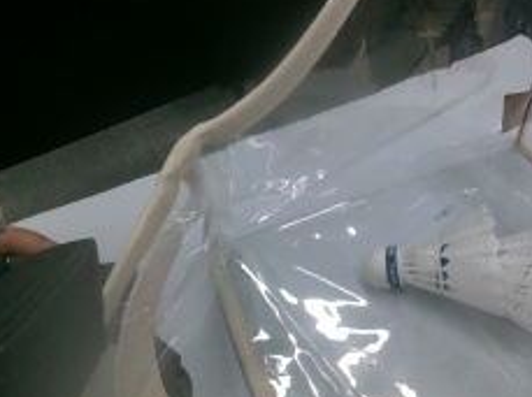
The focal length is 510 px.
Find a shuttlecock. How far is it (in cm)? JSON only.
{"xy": [479, 265], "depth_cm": 27.6}
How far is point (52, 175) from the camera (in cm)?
143.0
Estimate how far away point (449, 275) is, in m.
0.288
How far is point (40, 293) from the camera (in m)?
0.070
